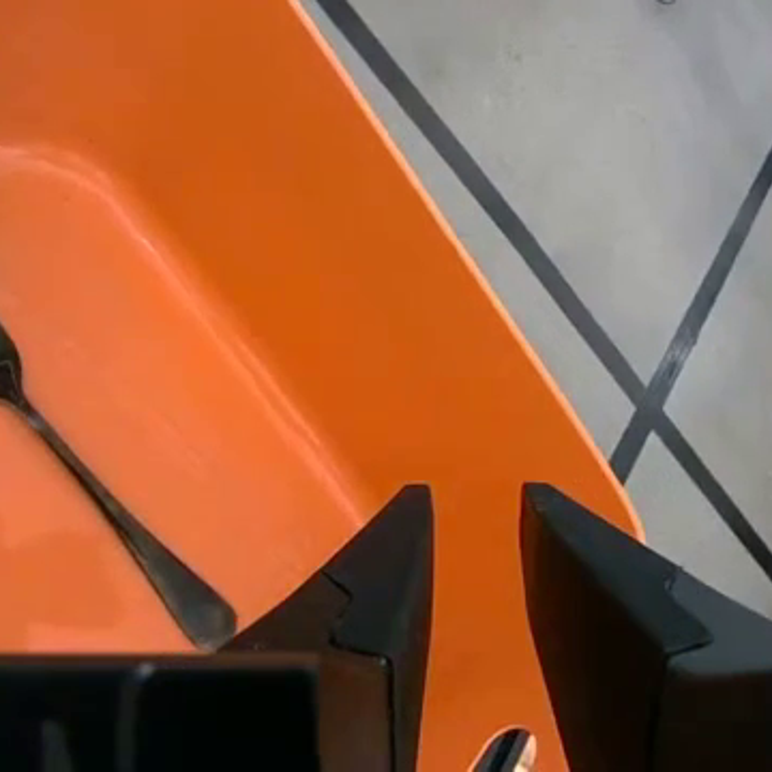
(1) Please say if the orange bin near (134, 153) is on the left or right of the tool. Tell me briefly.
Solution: Confirmed: left.
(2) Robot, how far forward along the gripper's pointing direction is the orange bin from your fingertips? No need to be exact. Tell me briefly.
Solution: 16 cm more.
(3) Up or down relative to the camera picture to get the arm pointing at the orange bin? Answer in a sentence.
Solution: I'd say up.
